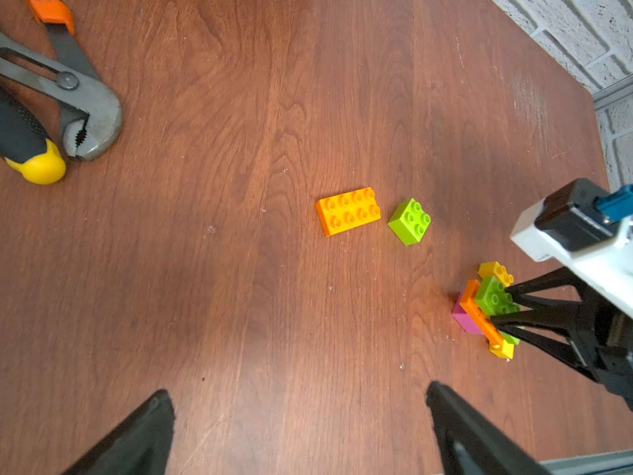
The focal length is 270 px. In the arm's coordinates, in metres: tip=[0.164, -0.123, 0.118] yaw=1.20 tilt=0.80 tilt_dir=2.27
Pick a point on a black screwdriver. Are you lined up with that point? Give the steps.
Black screwdriver: pixel (5, 122)
Where the gripper would land if lowered straight down: (235, 349)
Error right in the picture ≈ -0.136 m
Error up in the picture ≈ 0.123 m
Picture right, in the arm's axes = (cos(yaw), sin(yaw)) = (cos(1.20), sin(1.20)) = (0.362, 0.932)
Picture up, in the arm's axes = (-sin(yaw), cos(yaw)) = (-0.932, 0.362)
Move = error right × picture right + error up × picture up = -0.136 × (0.362, 0.932) + 0.123 × (-0.932, 0.362) = (-0.164, -0.082) m
Goal = tip + move = (0.164, -0.123) + (-0.164, -0.082) = (0.000, -0.205) m
Length of the move = √((-0.164)² + (-0.082)²) = 0.183 m
Lined up (within 0.02 m)? 0.183 ≥ 0.02, so no
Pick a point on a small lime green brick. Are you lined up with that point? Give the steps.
Small lime green brick: pixel (409, 221)
Where the gripper would land if lowered straight down: (235, 349)
Error right in the picture ≈ 0.164 m
Error up in the picture ≈ 0.107 m
Picture right, in the arm's axes = (cos(yaw), sin(yaw)) = (cos(1.20), sin(1.20)) = (0.362, 0.932)
Picture up, in the arm's axes = (-sin(yaw), cos(yaw)) = (-0.932, 0.362)
Move = error right × picture right + error up × picture up = 0.164 × (0.362, 0.932) + 0.107 × (-0.932, 0.362) = (-0.040, 0.192) m
Goal = tip + move = (0.164, -0.123) + (-0.040, 0.192) = (0.124, 0.069) m
Length of the move = √((-0.040)² + 0.192²) = 0.196 m
Lined up (within 0.02 m)? 0.196 ≥ 0.02, so no
